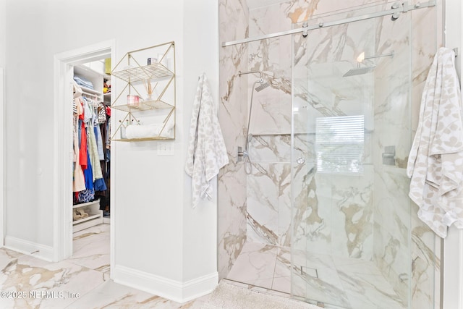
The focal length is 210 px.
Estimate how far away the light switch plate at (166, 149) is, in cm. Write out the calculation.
Endpoints: (157, 148), (174, 148)
True size ~ 13.5 cm
Apparent size = 174 - 157 = 17 px
Depth = focal length * true size / apparent size = 210 * 13.5 / 17 = 166.8 cm
